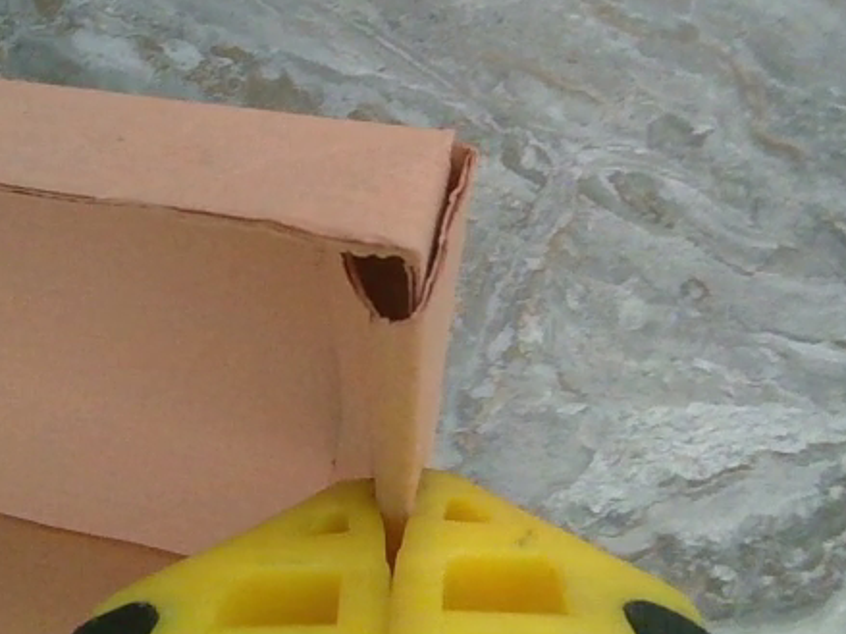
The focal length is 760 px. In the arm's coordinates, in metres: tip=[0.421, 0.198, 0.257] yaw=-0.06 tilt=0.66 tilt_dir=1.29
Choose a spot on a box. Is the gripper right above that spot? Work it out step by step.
Box: pixel (52, 353)
Spot straight below the gripper: (293, 426)
Error right in the picture ≈ -0.055 m
Error up in the picture ≈ 0.024 m
Picture right, in the arm's axes = (cos(yaw), sin(yaw)) = (cos(-0.06), sin(-0.06)) = (0.998, -0.060)
Picture up, in the arm's axes = (-sin(yaw), cos(yaw)) = (0.060, 0.998)
Move = error right × picture right + error up × picture up = -0.055 × (0.998, -0.060) + 0.024 × (0.060, 0.998) = (-0.053, 0.027) m
Goal = tip + move = (0.421, 0.198) + (-0.053, 0.027) = (0.368, 0.225) m
Distance to move = √((-0.053)² + 0.027²) = 0.059 m
Lined up (within 0.02 m)? 0.059 ≥ 0.02, so no
